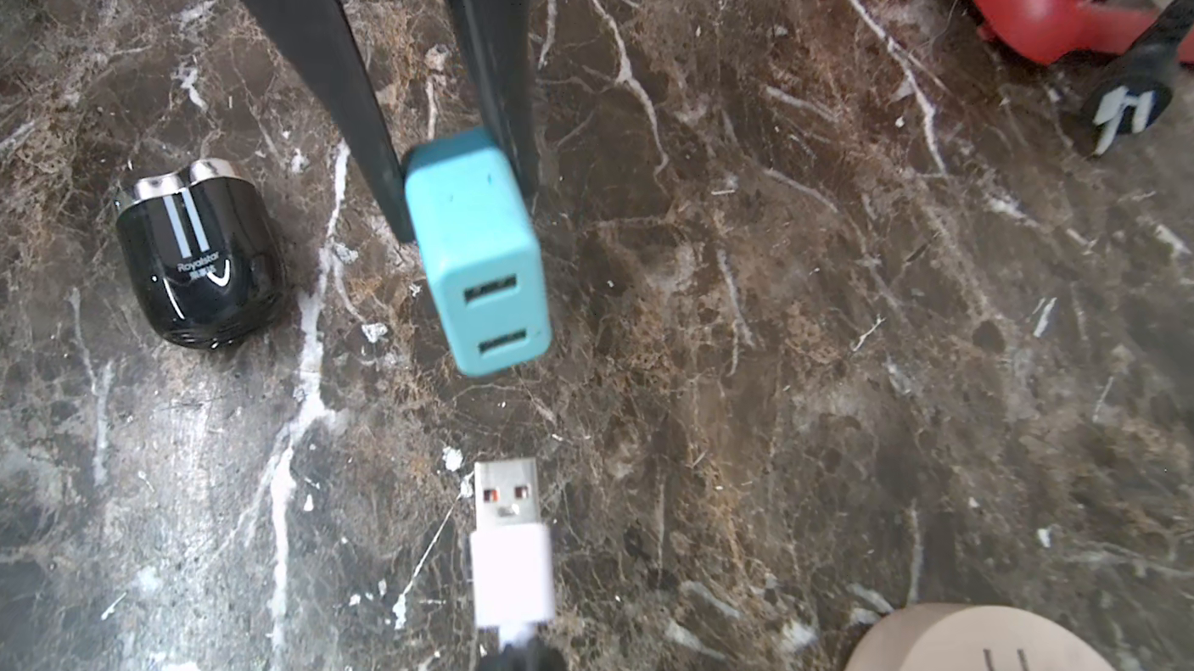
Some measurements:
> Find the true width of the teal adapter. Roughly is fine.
25 millimetres
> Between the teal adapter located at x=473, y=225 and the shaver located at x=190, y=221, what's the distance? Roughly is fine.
156 millimetres
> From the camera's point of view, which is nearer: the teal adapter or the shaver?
the teal adapter
